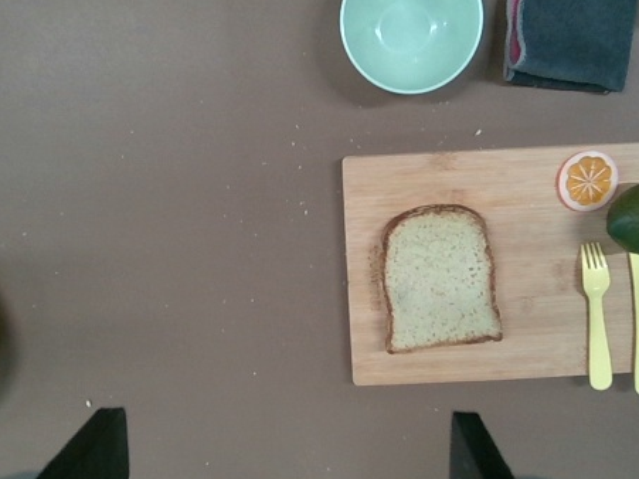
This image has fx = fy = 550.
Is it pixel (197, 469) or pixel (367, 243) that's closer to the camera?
That would be pixel (367, 243).
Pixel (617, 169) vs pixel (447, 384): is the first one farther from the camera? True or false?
False.
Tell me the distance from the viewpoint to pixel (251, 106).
20.8 in.
